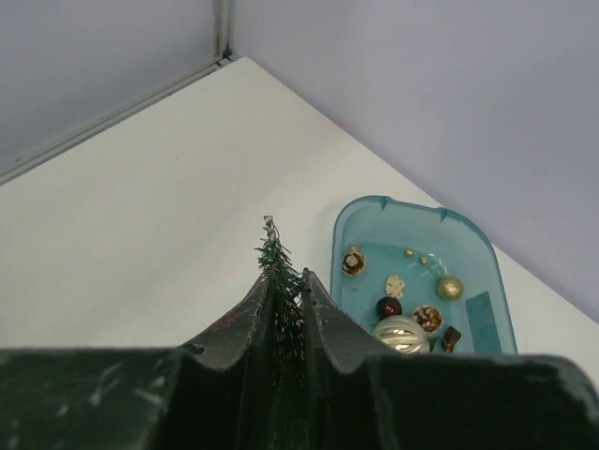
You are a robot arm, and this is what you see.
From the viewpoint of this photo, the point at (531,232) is sixty-one centimetres away.
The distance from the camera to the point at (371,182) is sixty-seven centimetres.
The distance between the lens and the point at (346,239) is fifty-seven centimetres.
